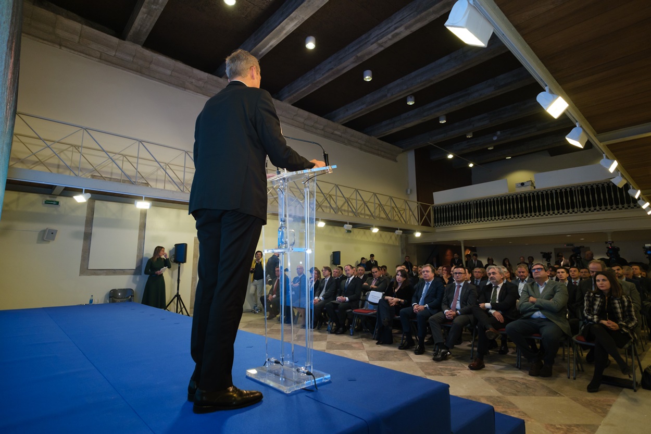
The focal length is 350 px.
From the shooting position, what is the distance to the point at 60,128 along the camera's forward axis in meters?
6.26

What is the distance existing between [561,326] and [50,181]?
23.2ft

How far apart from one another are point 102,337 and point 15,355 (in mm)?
605

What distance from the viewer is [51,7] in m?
6.38

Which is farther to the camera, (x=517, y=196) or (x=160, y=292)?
(x=517, y=196)

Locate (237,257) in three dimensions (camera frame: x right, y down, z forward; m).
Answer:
(-0.32, 0.15, 1.24)

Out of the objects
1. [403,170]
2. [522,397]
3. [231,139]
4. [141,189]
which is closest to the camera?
[231,139]

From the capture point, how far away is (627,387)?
3.01m

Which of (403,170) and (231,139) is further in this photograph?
(403,170)

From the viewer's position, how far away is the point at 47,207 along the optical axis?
6.17 m

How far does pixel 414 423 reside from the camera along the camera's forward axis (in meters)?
1.28

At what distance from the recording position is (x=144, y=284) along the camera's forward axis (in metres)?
7.06

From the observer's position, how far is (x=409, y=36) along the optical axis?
23.7 feet

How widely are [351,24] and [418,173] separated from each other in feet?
23.3

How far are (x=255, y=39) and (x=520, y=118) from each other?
838 centimetres

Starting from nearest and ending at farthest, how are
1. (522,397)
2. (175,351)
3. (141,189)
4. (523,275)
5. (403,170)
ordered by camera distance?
(175,351) < (522,397) < (523,275) < (141,189) < (403,170)

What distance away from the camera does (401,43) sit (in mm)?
7430

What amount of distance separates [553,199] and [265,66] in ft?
29.0

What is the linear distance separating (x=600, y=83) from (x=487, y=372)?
2.93 m

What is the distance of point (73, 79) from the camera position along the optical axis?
651cm

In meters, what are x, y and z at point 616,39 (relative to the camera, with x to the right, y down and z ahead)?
(2.11, -1.29, 2.51)

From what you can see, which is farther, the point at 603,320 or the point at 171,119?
the point at 171,119

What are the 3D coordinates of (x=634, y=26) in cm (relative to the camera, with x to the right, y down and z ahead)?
(213, -131, 239)
